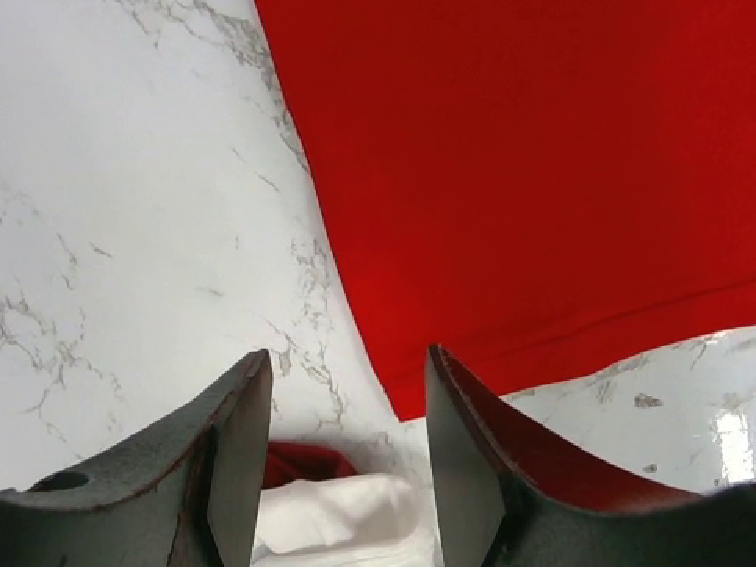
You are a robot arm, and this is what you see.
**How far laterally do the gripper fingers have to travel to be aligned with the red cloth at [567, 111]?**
right: 71 mm

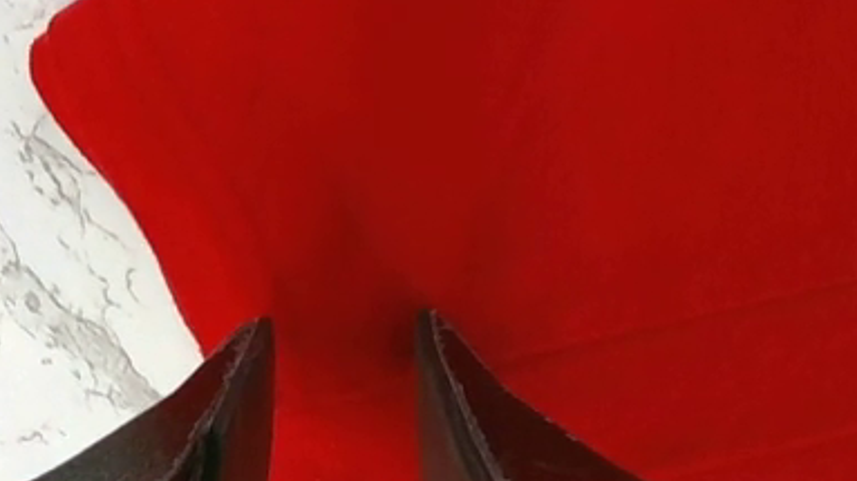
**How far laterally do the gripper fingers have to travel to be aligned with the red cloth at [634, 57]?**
right: 44 mm

